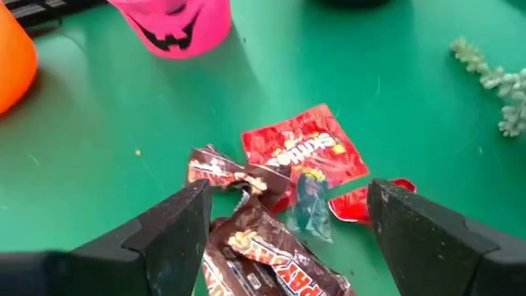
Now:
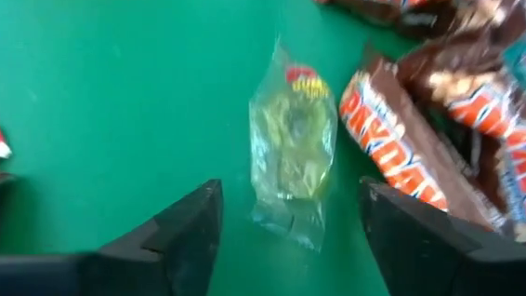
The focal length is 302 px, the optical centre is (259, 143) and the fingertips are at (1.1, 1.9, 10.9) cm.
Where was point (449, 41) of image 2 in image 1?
[237, 212]
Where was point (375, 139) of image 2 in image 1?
[210, 286]
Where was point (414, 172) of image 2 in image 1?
out of view
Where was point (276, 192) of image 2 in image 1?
out of view
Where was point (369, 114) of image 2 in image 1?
[206, 270]
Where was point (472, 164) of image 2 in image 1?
[268, 281]
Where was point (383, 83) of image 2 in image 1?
[210, 249]
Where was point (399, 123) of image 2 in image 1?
[219, 272]
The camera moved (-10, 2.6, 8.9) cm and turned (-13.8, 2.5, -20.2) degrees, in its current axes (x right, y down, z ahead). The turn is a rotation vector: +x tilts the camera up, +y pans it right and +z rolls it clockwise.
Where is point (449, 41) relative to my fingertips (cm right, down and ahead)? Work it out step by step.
Match in image 1: (237, 212)
Lens distortion: small
Corrected for the turn = (237, 212) rotated by (13.8, -2.5, 20.2) degrees = (215, 126)
Shift in x = 215 - 449 = -234 px
Pixels from centre = 215 - 259 = -44 px
Depth = (focal length × move right - pixels from centre × move ahead) / shift = (302 × (-10) - (-44) × 8.9) / (-234) = (-3020 - (-391.6)) / (-234) = -2628.4 / (-234) = 11.2 cm
Right of the camera = (x - centre x) × depth / focal length = (449 - 259) × 11.2 / 302 = 7.0 cm
Down from the camera = (y - centre y) × depth / focal length = (41 - 143) × 11.2 / 302 = -3.8 cm
From the fingertips = (right, down, depth) - fingertips = (7.0, -3.8, 11.2) - (1.1, 1.9, 10.9) = (5.9, -5.7, 0.3) cm
If I closed now, would that point be between the fingertips? no
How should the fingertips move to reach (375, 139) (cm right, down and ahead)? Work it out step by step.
Match in image 1: (210, 286)
Lens distortion: small
Corrected for the turn = (210, 286) rotated by (13.8, -2.5, 20.2) degrees = (169, 181)
Shift in x = 169 - 375 = -206 px
Pixels from centre = 169 - 259 = -90 px
Depth = (focal length × move right - pixels from centre × move ahead) / shift = (302 × (-10) - (-90) × 8.9) / (-206) = (-3020 - (-801)) / (-206) = -2219 / (-206) = 10.8 cm
Right of the camera = (x - centre x) × depth / focal length = (375 - 259) × 10.8 / 302 = 4.1 cm
Down from the camera = (y - centre y) × depth / focal length = (139 - 143) × 10.8 / 302 = -0.1 cm
From the fingertips = (right, down, depth) - fingertips = (4.1, -0.1, 10.8) - (1.1, 1.9, 10.9) = (3.0, -2.0, -0.1) cm
If I closed now, would that point be between the fingertips? no
